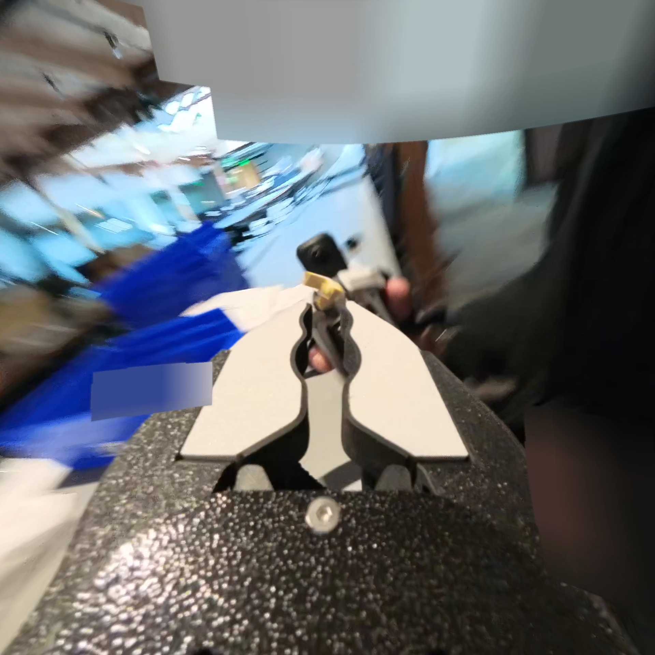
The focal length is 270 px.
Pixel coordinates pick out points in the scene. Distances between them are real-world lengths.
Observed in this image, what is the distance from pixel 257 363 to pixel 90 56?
21.693ft

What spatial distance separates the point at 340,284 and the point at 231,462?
0.111m

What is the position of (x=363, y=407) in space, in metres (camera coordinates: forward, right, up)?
(0.074, 0.010, -0.022)

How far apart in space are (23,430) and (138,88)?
6.644 m

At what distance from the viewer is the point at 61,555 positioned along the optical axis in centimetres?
30.9

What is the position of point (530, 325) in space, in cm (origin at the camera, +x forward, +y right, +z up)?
(26.2, 19.4, 0.2)

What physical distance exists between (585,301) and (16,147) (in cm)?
723.8

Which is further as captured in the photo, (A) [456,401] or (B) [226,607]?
(A) [456,401]

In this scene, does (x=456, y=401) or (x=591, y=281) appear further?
(x=591, y=281)

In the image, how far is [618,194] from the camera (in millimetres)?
174

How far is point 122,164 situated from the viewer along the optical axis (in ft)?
16.389

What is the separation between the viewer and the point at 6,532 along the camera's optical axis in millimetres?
331

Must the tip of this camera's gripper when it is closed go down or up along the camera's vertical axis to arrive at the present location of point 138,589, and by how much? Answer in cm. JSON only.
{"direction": "down", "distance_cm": 4.9}

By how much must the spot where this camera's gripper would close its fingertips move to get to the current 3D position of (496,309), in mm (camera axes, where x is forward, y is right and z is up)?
(161, 188, 9)

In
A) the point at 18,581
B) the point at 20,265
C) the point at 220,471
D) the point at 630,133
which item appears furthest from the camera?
the point at 20,265

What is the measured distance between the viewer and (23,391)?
138.5 cm

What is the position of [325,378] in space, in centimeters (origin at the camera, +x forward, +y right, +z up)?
(38.2, -0.3, -7.1)

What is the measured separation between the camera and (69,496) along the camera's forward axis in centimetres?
38.1

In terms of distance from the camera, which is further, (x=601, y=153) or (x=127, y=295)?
(x=127, y=295)

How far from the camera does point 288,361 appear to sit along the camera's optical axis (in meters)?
0.090

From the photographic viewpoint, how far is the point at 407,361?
90mm

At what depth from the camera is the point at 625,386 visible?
6.58 inches

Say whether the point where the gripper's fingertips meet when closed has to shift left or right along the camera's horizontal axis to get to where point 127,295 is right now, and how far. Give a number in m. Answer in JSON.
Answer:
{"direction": "left", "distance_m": 0.489}

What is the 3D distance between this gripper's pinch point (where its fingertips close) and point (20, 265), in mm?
6611

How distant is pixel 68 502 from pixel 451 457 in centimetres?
53.4

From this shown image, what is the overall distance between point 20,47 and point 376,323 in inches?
230.63

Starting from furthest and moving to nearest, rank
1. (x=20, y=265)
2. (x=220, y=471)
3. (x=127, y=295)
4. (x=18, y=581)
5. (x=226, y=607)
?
(x=20, y=265) → (x=127, y=295) → (x=18, y=581) → (x=220, y=471) → (x=226, y=607)
